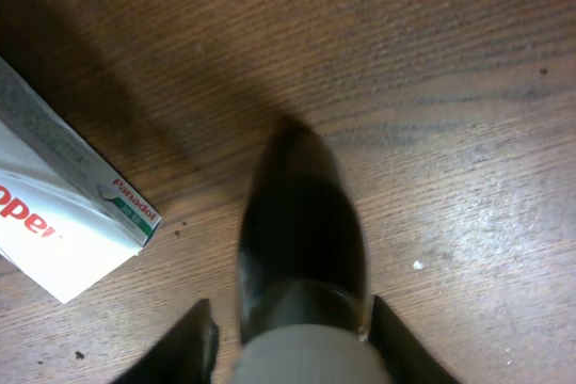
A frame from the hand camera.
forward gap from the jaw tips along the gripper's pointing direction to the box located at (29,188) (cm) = 3.8
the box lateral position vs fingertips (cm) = left by 8.7
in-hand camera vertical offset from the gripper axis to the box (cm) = up by 2.2
